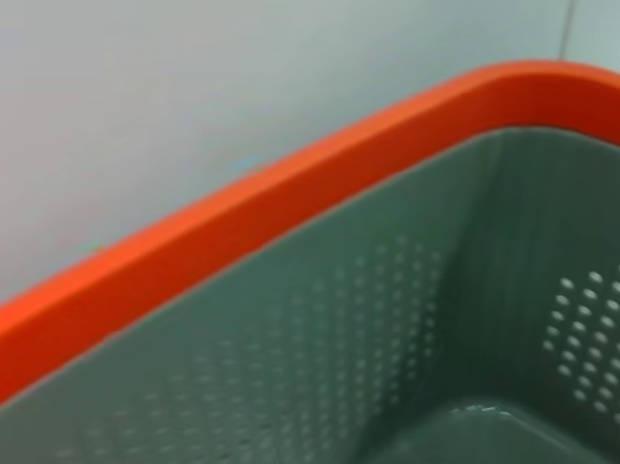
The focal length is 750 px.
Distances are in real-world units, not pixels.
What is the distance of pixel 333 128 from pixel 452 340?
0.117m

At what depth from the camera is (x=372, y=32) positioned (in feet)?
0.971

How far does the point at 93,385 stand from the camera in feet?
0.715

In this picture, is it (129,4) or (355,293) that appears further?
(355,293)

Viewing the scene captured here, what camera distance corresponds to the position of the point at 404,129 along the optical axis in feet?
0.828

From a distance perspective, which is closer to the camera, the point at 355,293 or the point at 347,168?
the point at 347,168

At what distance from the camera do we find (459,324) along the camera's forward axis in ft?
1.131

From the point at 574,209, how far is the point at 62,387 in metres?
0.197

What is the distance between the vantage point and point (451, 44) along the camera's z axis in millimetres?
338

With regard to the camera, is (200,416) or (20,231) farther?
(200,416)

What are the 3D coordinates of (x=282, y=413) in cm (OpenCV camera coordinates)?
(-1.1, 7.1, 29.7)

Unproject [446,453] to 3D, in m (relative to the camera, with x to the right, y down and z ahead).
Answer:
(0.066, 0.108, 0.367)

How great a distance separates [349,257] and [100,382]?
3.77 inches

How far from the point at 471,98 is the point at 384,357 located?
120 mm

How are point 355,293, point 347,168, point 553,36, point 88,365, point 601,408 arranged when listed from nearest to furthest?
point 88,365
point 347,168
point 355,293
point 601,408
point 553,36

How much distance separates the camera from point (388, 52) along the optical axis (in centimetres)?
30.9

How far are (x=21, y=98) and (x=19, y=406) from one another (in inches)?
3.24

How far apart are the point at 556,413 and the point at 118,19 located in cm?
27.1

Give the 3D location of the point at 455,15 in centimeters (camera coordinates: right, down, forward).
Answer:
(6.3, -9.4, 33.0)

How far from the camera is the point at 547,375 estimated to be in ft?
1.160

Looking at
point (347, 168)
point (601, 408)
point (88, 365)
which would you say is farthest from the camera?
point (601, 408)

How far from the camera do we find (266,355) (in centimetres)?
26.8

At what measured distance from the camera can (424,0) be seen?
1.014 feet
